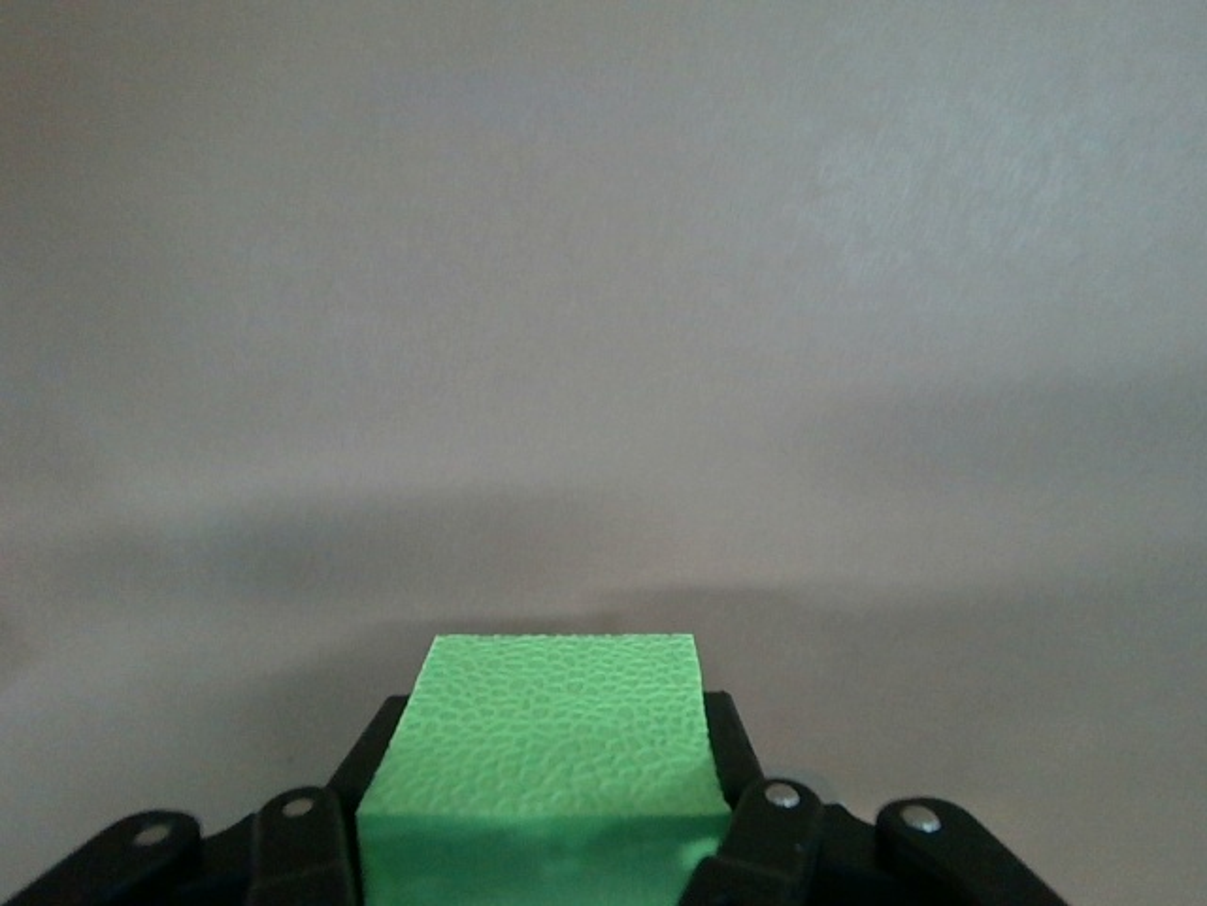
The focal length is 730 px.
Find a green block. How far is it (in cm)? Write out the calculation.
Location: (547, 774)
Endpoints: (378, 771), (713, 771)
Apparent span = 713 − 378 = 335 px
Real span ≈ 5.8 cm
Distance = focal length × real span ÷ apparent span = 730 × 5.8 ÷ 335 = 12.6 cm
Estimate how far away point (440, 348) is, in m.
0.222
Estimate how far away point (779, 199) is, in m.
0.215
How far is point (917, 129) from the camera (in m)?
0.211
